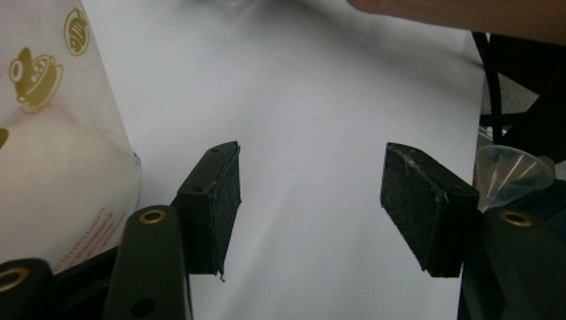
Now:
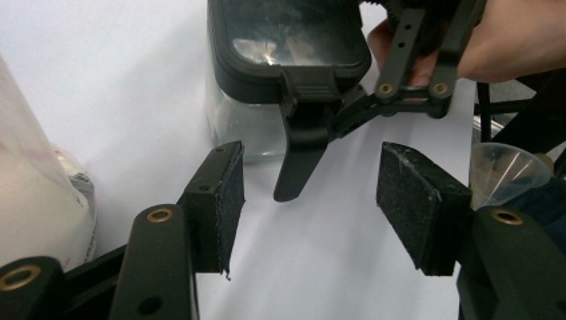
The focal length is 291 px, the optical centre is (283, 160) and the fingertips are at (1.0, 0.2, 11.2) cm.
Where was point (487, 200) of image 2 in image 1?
[491, 201]
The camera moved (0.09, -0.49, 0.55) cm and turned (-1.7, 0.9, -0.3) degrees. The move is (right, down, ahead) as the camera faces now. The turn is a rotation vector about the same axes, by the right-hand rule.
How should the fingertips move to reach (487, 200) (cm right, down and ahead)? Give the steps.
Same point in image 1: (491, 201)
Lens distortion: small
Corrected for the turn = (491, 201) rotated by (1.7, -0.9, 0.3) degrees = (483, 193)
Shift in y = 193 - 200 = -7 px, too small to triangulate
Depth ~ 25.7 cm
Right of the camera ~ 18.3 cm
Down from the camera ~ 3.6 cm
From the fingertips = (right, down, depth) - fingertips = (18.3, 3.6, 25.7) - (1.0, 0.2, 11.2) = (17.3, 3.4, 14.5) cm
Between the fingers? no
